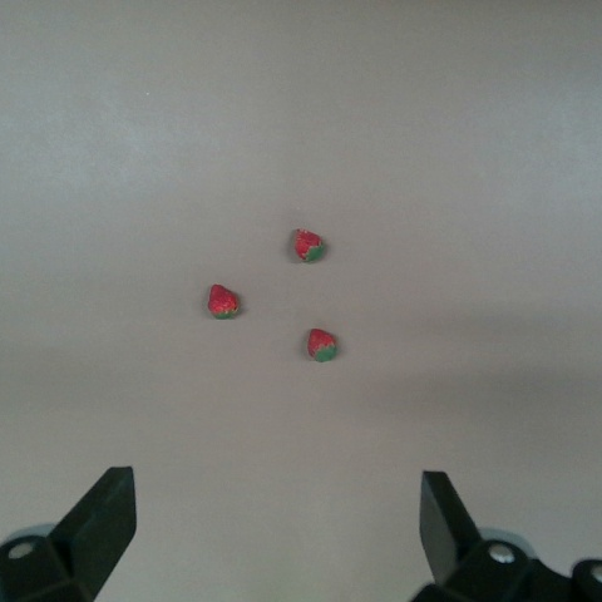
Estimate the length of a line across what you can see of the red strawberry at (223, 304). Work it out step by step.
True size ≈ 3.5 cm
Endpoints: (209, 297), (237, 311)
Size in the image = √((237 − 209)² + (311 − 297)²) = 31 px
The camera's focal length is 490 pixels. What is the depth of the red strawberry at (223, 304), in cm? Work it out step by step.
Distance = focal length × true size ÷ size in the image = 490 × 3.5 ÷ 31 = 55.3 cm
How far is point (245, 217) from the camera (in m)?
0.537
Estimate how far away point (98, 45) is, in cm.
50.0
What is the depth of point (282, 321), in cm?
56.1
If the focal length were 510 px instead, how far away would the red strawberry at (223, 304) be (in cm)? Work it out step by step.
Distance = focal length × true size ÷ size in the image = 510 × 3.5 ÷ 31 = 57.6 cm
